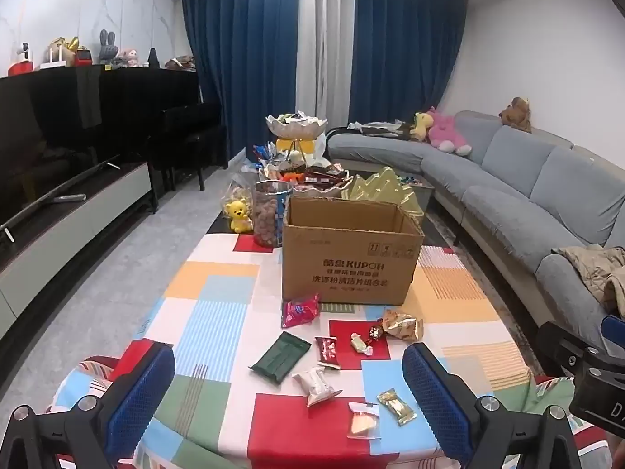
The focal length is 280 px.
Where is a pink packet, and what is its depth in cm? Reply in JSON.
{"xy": [301, 311], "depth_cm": 45.1}
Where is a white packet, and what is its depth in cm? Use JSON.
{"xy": [318, 386], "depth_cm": 33.3}
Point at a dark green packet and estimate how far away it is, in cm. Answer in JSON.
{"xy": [281, 357], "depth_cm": 39.2}
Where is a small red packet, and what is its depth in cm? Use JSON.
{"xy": [328, 352], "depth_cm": 39.0}
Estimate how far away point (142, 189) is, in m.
1.61
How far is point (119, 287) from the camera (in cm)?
114.9
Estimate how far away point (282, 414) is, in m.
0.33
